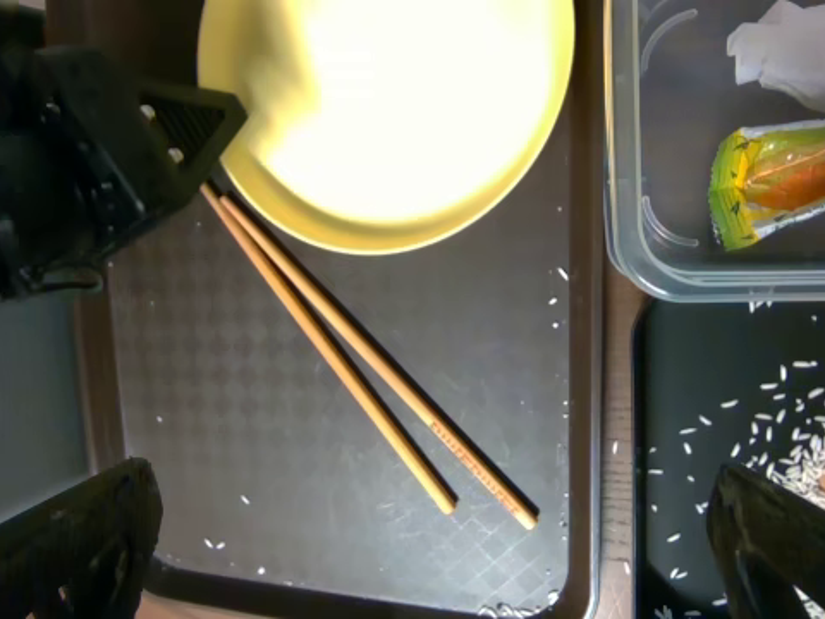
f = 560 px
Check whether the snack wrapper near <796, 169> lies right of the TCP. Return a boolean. true
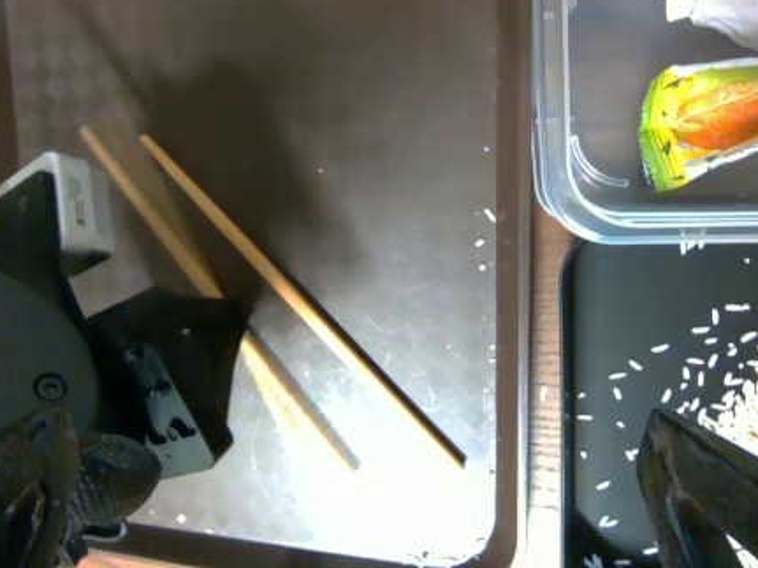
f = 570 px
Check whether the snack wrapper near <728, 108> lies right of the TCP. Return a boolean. true
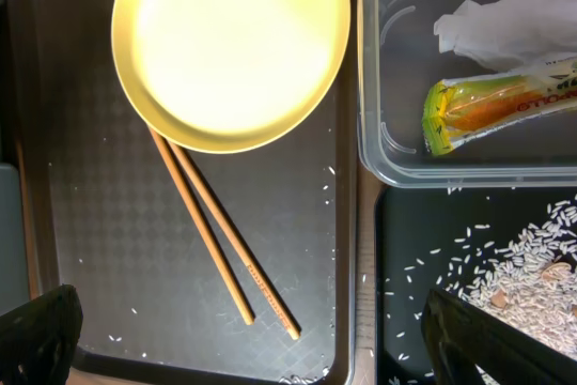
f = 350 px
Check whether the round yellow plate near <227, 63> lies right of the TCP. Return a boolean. false
